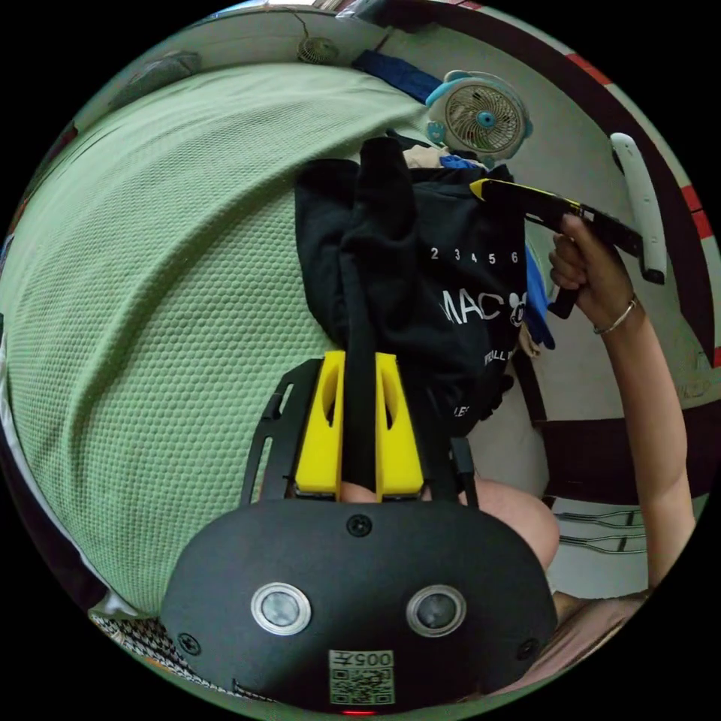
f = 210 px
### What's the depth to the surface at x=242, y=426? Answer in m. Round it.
0.13m

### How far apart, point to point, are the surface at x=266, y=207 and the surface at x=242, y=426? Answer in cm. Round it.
20cm

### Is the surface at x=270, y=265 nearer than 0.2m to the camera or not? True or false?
true

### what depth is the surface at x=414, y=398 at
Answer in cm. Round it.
9cm

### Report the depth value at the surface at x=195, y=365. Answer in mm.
126mm

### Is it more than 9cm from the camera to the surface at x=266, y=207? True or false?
true

